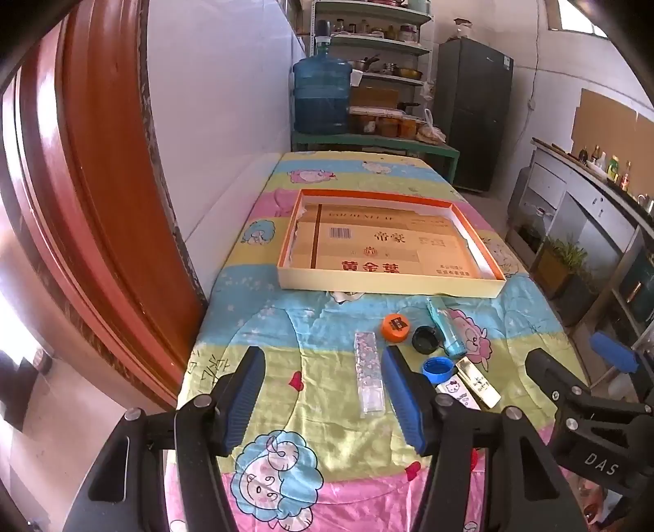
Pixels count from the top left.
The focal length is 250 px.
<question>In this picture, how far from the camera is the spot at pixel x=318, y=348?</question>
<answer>24.1 cm or so.</answer>
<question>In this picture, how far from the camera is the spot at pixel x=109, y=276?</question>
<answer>14.3 cm or so.</answer>
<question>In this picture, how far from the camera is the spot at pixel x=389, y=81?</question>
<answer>160.9 cm or so.</answer>
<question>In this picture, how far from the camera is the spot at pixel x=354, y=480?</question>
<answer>15.1 cm or so.</answer>
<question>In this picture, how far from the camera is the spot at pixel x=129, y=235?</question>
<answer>15.3 cm or so.</answer>
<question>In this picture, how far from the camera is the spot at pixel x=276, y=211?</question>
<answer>44.1 cm or so.</answer>
